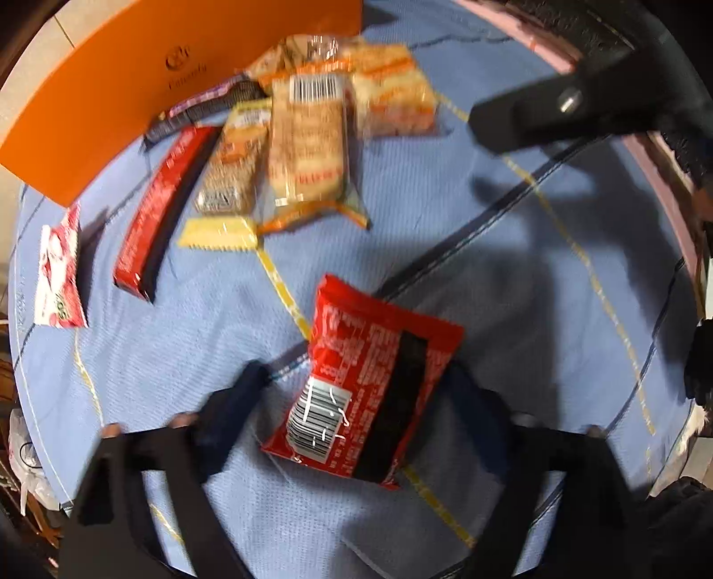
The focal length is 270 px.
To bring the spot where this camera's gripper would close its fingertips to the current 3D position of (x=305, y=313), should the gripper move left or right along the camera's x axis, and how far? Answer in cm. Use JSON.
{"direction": "left", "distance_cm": 2.0}

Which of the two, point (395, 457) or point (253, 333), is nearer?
point (395, 457)

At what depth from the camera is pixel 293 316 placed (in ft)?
0.374

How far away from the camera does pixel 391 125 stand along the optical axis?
0.416ft

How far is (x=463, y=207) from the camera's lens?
0.124 meters

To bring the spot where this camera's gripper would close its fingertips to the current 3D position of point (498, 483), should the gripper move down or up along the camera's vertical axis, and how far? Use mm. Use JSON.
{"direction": "down", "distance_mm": 58}

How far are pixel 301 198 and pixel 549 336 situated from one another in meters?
0.136

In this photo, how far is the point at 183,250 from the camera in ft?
0.395

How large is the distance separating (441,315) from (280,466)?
0.320 feet

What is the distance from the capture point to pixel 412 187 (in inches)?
4.97

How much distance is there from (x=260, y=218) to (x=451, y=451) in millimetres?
140

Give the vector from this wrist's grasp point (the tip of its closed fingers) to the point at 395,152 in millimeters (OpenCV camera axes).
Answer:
(23, -109, 0)

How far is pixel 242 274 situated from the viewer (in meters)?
0.118

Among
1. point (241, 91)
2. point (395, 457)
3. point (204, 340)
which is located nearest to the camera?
point (395, 457)

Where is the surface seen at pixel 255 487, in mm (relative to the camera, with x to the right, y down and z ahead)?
(-46, 90, 98)

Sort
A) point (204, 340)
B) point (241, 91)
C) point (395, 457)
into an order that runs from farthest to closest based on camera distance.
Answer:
1. point (241, 91)
2. point (204, 340)
3. point (395, 457)

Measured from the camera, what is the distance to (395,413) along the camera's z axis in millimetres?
89

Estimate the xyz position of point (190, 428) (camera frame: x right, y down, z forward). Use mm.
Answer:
(-46, 38, 61)

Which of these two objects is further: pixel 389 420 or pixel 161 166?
pixel 161 166

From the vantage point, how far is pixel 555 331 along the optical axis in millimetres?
112

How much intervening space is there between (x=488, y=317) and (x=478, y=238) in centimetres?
3.8

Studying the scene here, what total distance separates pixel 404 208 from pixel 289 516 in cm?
15.7

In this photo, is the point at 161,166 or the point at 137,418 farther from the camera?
the point at 161,166

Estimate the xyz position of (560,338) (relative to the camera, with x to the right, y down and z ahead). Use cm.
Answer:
(10.7, 2.3, 11.1)

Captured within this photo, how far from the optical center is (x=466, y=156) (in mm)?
131

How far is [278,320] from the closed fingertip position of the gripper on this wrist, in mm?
43

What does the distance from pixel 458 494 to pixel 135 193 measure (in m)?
0.255
